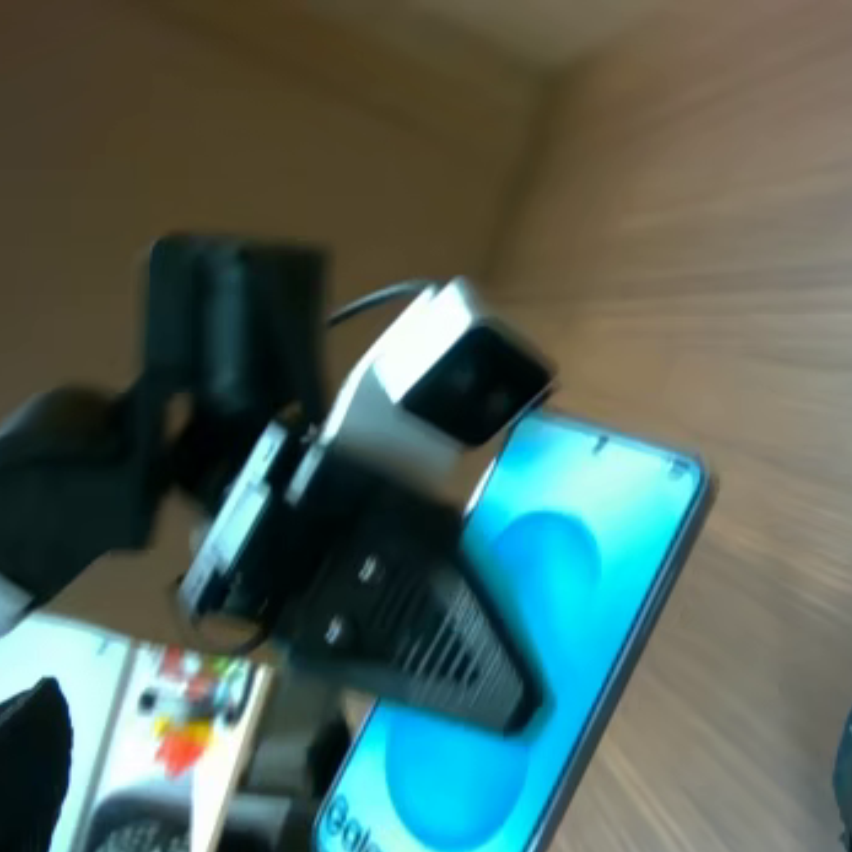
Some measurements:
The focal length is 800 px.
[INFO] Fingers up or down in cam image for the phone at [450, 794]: Down.
